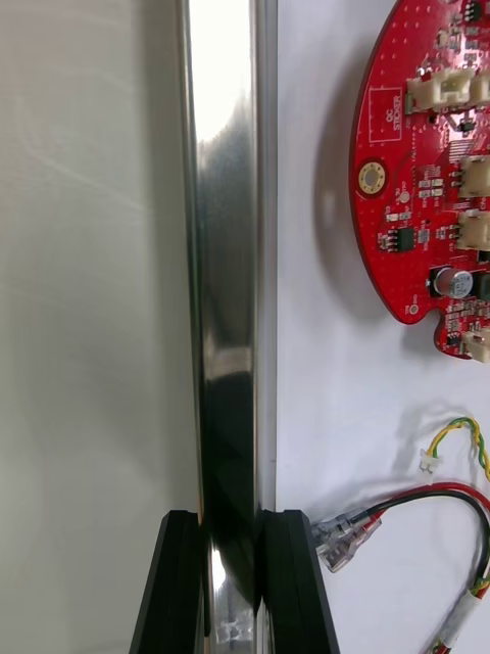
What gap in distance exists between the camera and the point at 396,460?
14.7 cm

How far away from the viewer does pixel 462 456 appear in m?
0.151

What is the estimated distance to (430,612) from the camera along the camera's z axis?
172mm

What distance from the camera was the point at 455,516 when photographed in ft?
0.518

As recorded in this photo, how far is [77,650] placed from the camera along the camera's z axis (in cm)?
14.7

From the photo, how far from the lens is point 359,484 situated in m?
0.147

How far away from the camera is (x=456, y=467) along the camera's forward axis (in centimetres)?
15.2

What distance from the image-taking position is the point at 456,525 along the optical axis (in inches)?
6.28
